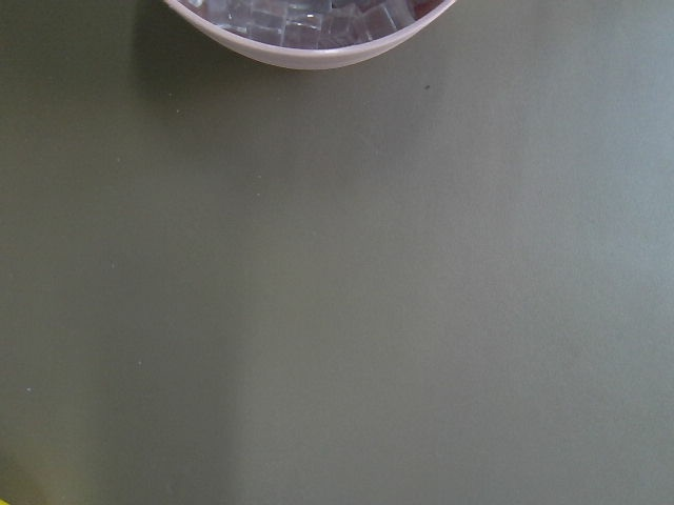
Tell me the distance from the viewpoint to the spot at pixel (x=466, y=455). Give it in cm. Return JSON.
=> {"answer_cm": 32.8}
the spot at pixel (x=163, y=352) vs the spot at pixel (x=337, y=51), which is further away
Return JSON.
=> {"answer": "spot at pixel (x=163, y=352)"}
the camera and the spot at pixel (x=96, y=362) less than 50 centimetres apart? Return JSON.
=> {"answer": true}
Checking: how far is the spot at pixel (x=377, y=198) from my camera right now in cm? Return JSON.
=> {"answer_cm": 32.3}
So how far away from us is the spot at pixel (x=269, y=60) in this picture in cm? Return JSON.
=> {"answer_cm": 24.8}
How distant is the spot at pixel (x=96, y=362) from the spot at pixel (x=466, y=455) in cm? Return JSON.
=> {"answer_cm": 25.0}
